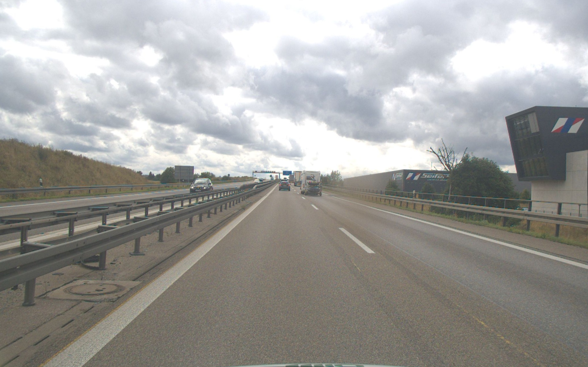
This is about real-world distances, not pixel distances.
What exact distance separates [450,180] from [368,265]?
27.5 meters

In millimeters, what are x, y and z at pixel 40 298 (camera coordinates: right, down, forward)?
(-3236, 1415, 6189)

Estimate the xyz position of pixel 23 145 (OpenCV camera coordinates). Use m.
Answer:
(-33.19, -4.09, 59.63)

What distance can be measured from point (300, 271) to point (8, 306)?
4321 millimetres

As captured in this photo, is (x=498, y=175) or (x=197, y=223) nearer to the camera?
(x=197, y=223)

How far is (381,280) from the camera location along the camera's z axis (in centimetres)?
772

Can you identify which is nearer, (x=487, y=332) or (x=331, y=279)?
(x=487, y=332)

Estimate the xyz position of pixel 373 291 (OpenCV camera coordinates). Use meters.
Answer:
(1.07, 1.51, 7.06)

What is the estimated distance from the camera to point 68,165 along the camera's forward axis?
219 ft

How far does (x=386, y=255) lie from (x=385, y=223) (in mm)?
8678

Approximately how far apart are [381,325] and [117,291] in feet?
12.1

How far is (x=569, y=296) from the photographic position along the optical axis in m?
6.88

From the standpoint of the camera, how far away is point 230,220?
63.7 ft

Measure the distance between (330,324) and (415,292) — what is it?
2062 millimetres

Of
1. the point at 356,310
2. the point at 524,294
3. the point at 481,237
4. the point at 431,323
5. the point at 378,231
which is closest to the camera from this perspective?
the point at 431,323

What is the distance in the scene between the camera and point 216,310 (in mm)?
5835

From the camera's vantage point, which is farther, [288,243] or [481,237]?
[481,237]

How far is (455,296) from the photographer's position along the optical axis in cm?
678

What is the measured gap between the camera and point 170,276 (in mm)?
7896

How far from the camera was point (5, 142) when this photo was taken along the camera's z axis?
54633 millimetres

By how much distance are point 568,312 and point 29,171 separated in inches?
2157

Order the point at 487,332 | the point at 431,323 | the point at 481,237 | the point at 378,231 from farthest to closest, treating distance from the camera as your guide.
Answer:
the point at 378,231 > the point at 481,237 > the point at 431,323 > the point at 487,332

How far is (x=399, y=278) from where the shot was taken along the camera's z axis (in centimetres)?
791
